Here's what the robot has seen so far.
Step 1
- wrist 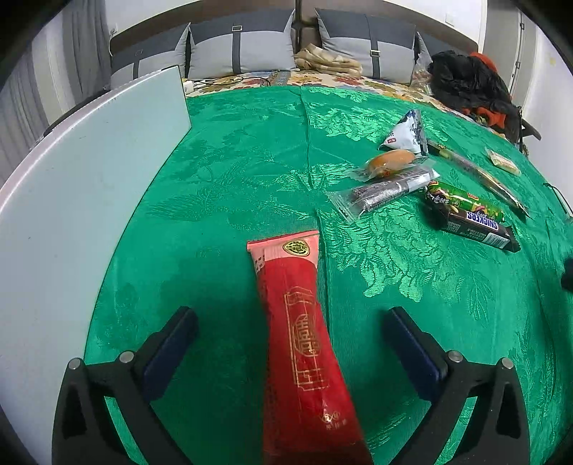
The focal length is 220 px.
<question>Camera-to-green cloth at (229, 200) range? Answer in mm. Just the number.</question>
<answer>163</answer>
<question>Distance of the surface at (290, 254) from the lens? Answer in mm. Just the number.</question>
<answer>111</answer>
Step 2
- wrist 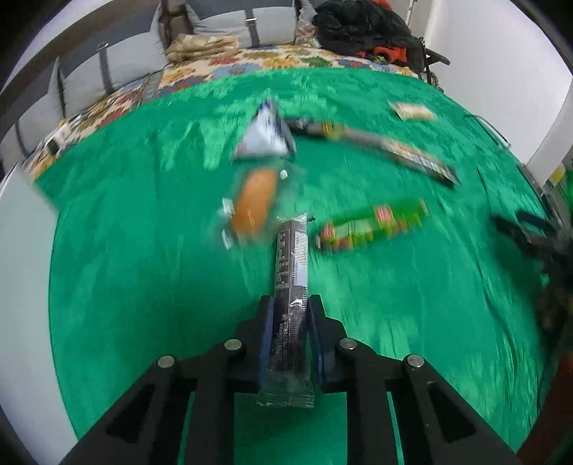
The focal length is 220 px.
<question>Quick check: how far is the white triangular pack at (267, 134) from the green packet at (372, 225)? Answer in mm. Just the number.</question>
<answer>117</answer>
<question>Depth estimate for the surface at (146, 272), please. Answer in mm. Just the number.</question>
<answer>139</answer>
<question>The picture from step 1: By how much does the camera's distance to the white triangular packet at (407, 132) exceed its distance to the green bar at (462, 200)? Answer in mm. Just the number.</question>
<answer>51</answer>
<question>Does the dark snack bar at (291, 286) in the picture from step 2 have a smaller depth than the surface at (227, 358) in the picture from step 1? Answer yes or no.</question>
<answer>No.</answer>
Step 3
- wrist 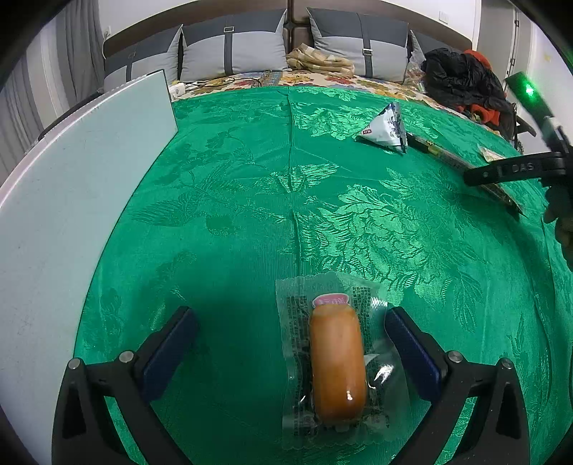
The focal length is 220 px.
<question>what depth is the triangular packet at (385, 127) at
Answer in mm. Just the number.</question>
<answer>196</answer>
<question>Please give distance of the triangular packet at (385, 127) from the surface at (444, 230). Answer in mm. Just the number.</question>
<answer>127</answer>
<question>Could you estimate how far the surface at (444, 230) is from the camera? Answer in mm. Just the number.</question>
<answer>147</answer>
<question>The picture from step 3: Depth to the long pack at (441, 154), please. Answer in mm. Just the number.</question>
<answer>209</answer>
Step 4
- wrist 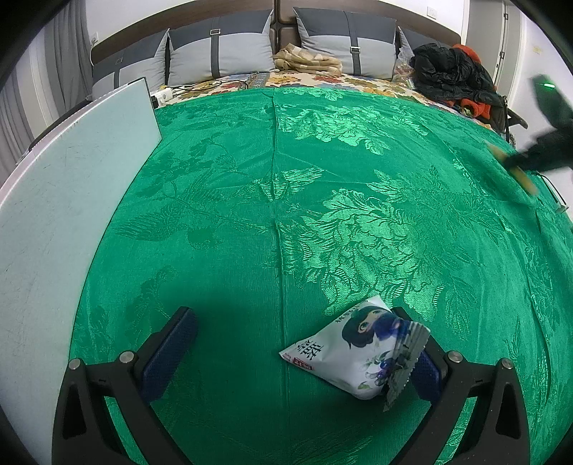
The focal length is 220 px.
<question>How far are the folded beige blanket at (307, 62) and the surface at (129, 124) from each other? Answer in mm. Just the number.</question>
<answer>957</answer>
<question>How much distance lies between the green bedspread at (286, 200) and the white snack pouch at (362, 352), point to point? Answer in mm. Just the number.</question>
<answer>120</answer>
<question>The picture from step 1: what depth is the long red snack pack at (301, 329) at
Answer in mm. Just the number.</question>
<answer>80</answer>
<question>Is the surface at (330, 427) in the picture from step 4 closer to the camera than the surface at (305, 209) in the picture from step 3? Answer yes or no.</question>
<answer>Yes.</answer>
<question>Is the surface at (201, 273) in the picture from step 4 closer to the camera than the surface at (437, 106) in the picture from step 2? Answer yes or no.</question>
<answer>Yes.</answer>
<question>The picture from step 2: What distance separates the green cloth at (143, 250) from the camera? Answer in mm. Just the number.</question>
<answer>147</answer>
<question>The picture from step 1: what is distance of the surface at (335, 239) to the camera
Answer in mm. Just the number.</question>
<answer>141</answer>
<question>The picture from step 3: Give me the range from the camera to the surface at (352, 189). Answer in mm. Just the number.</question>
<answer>171</answer>
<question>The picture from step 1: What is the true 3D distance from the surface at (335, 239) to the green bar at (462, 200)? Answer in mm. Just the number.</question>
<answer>121</answer>
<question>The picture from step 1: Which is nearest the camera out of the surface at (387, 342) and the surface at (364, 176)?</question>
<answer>surface at (387, 342)</answer>
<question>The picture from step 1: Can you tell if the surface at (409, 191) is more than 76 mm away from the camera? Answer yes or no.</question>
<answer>Yes.</answer>
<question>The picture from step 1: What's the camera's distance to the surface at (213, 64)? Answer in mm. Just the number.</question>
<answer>762</answer>
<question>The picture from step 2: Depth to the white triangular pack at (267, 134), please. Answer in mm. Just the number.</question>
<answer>175</answer>
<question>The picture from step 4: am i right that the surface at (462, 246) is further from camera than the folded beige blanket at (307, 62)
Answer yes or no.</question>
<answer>No.</answer>
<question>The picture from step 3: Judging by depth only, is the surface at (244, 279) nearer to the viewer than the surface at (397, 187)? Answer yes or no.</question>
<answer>Yes.</answer>
